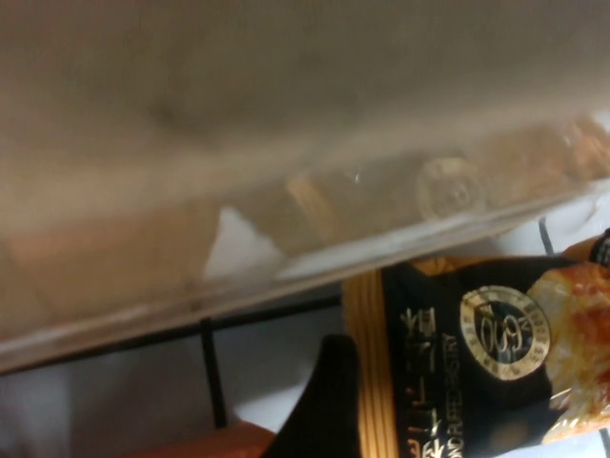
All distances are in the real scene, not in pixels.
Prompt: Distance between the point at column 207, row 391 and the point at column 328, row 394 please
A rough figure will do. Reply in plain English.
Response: 54 millimeters or so.

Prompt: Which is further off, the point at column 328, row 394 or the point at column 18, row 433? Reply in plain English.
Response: Looks like the point at column 18, row 433.

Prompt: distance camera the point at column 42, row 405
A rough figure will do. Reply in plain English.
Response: Looks like 125 millimeters.

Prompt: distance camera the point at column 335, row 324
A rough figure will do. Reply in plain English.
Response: 143 millimeters or so.

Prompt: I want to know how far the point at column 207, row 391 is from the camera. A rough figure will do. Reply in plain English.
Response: Somewhere near 133 millimeters.

